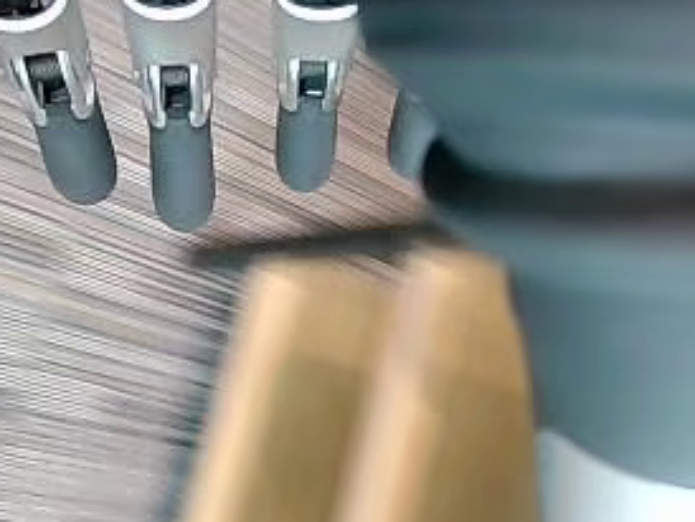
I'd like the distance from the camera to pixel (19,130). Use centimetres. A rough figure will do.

54 centimetres.

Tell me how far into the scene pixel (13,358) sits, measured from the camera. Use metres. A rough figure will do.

0.53 metres.

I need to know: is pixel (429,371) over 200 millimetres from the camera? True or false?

True.

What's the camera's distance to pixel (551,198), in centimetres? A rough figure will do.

6 centimetres.

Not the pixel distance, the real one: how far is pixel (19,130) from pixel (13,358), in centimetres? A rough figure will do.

17 centimetres.

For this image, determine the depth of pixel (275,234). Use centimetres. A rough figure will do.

69 centimetres.

